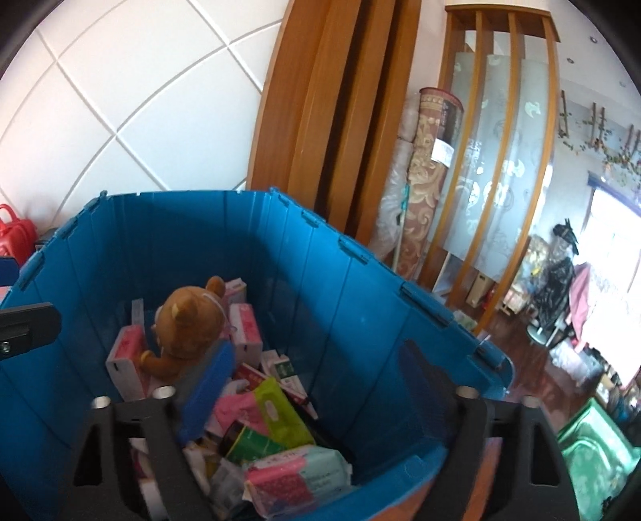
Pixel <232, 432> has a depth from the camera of 22 cm.
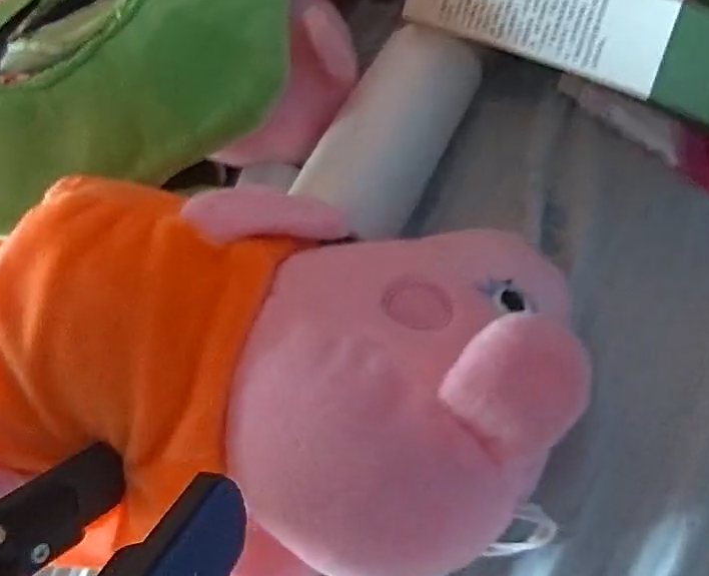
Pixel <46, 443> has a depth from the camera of 15 cm.
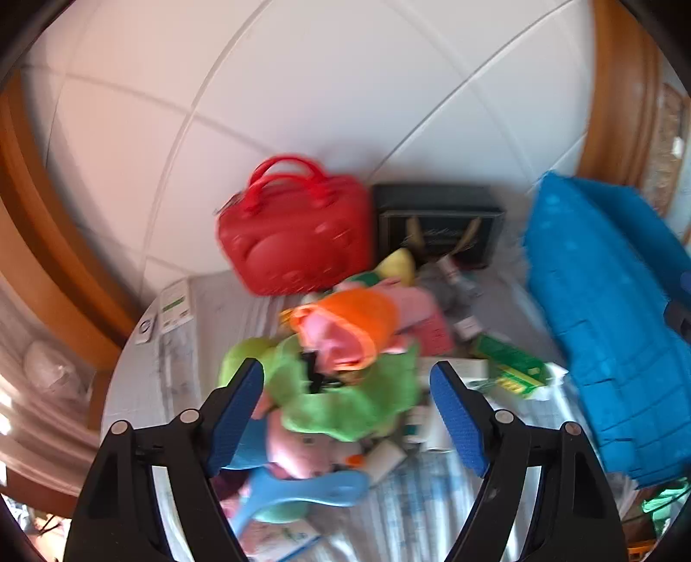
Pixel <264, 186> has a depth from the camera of 45 cm.
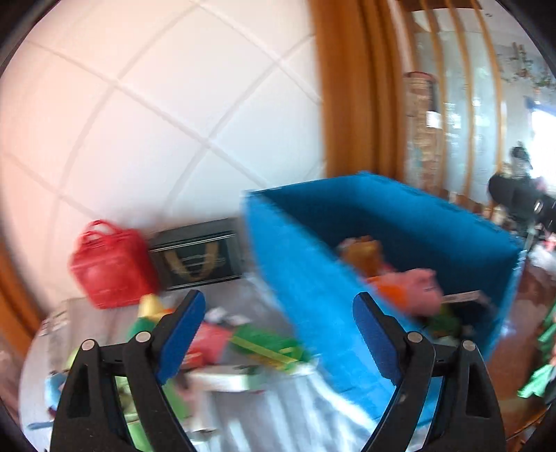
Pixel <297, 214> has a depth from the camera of 62 cm.
